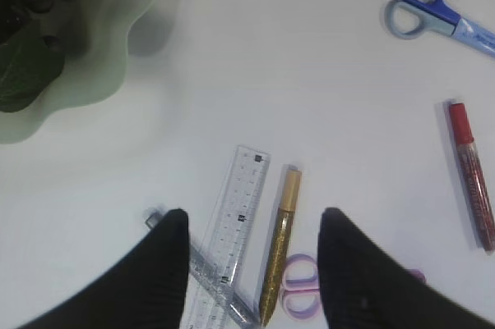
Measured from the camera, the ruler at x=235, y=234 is 33.2 cm away.
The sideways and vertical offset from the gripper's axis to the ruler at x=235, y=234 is 1.3 cm left and 12.6 cm down.
